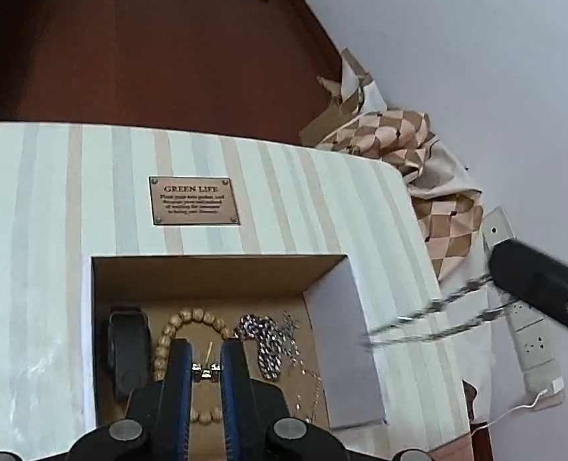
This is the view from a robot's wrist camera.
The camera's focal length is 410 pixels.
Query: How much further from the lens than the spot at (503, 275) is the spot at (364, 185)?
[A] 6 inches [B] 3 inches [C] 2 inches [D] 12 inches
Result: D
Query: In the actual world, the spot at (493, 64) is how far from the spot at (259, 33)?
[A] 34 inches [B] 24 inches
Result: A
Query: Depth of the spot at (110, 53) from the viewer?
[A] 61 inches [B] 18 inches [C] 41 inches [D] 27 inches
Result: C
